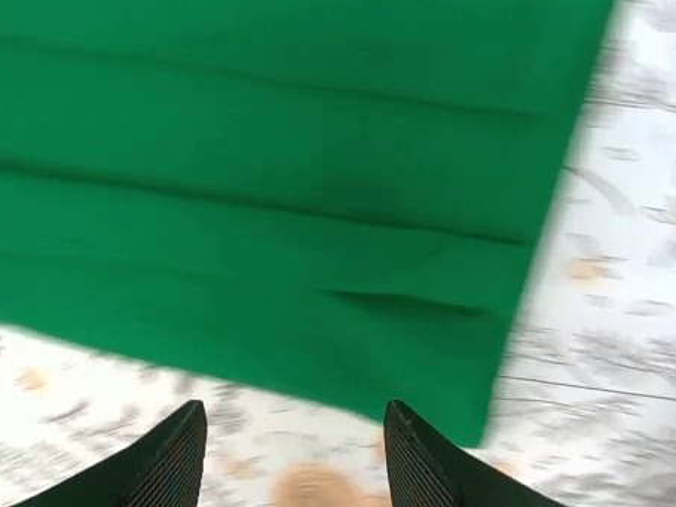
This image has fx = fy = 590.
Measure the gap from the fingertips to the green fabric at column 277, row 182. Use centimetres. 10.9
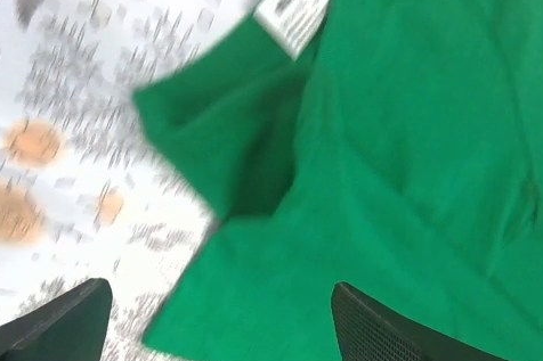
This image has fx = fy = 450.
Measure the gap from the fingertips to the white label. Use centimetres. 12.8
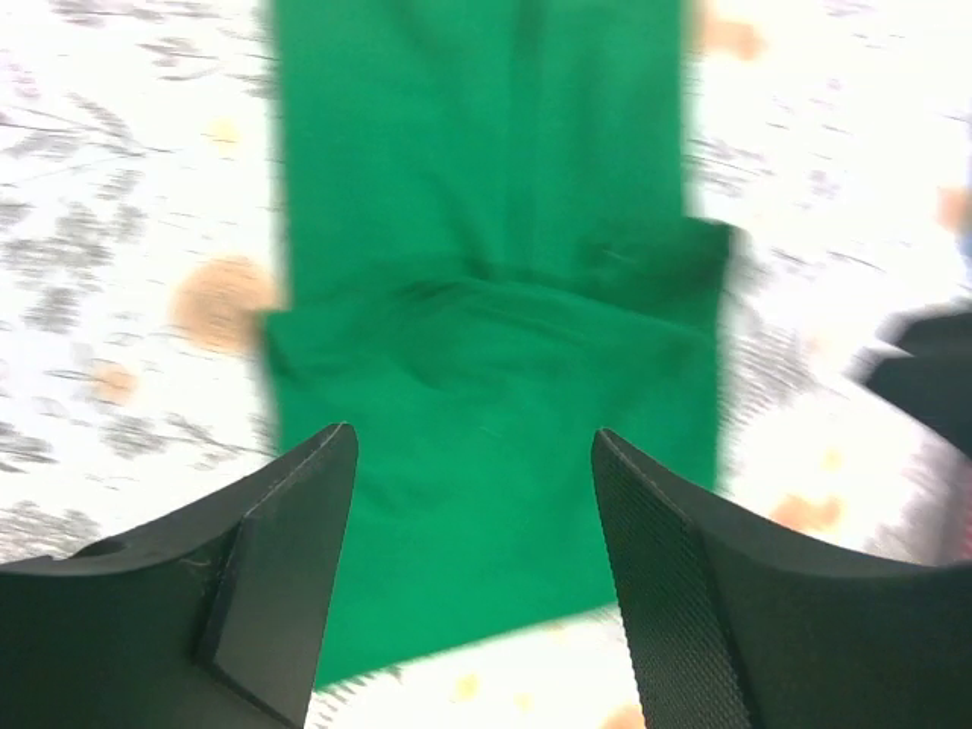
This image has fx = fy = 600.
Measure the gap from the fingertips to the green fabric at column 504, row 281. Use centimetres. 14.7
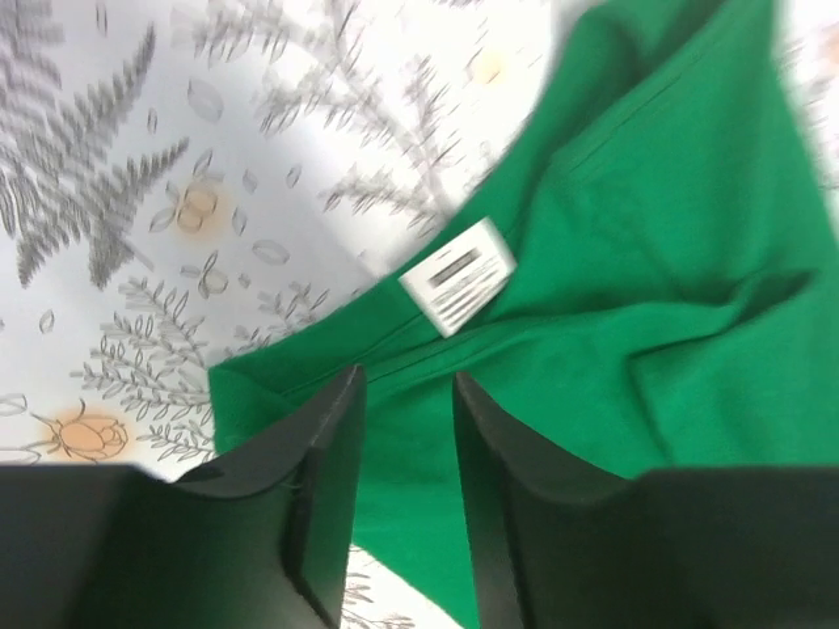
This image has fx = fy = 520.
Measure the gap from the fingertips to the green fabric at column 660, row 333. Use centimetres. 10.1
